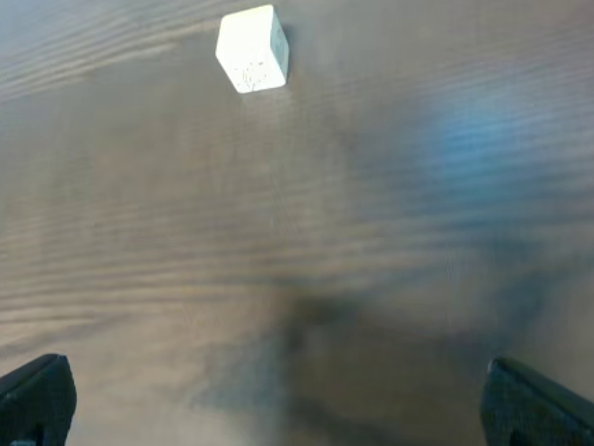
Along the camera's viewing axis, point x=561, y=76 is 20.1 centimetres out.
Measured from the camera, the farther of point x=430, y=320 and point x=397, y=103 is point x=397, y=103.
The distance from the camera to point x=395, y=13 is 24.6 centimetres.
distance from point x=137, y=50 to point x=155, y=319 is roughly 19.5 centimetres
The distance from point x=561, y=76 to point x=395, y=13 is 9.2 centimetres.
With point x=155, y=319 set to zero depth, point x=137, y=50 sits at 9.4 centimetres.
